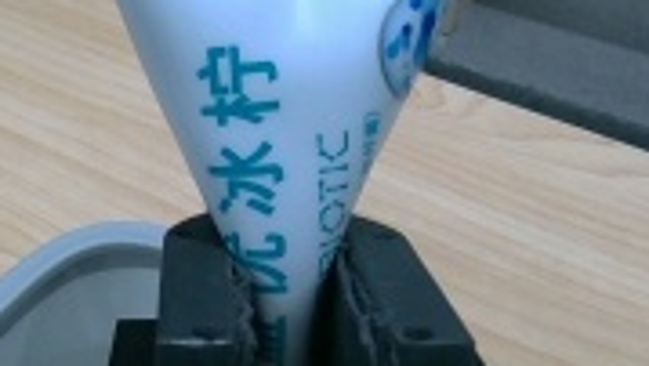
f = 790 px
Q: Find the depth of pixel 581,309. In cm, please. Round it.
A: 29 centimeters from the camera.
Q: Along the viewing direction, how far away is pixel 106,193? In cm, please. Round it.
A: It's roughly 31 centimeters from the lens.
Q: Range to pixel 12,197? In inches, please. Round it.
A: Maybe 12 inches.
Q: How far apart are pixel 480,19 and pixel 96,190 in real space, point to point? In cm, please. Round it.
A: Straight line: 133 centimeters.
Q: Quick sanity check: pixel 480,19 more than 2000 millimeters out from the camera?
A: No
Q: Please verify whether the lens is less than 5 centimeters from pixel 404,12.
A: No
